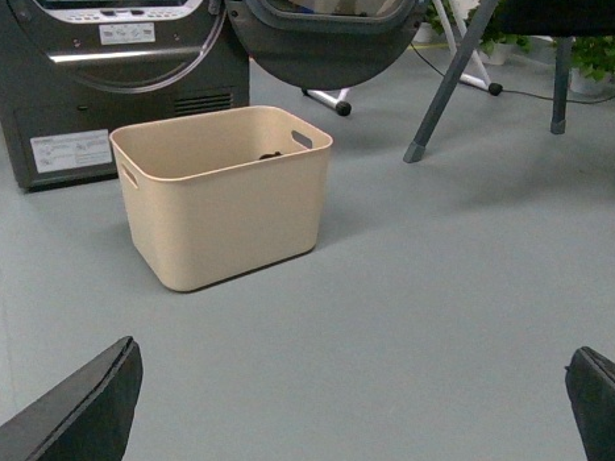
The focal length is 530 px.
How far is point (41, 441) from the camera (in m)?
0.070
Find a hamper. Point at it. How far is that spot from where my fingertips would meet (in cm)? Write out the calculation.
Where the fingertips would meet: at (355, 357), depth ≈ 10.2 cm
Hamper: at (225, 192), depth ≈ 90.5 cm
Forward = object depth − fingertip depth = 90.5 − 10.2 = 80.3 cm
Right of the fingertips ≈ -14.1 cm
Down from the fingertips ≈ -13.7 cm
Distance = √(forward² + right² + down²) = √(80.3² + (-14.1)² + (-13.7)²) = 82.7 cm
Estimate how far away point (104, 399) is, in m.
0.083
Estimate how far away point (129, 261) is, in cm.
104.7
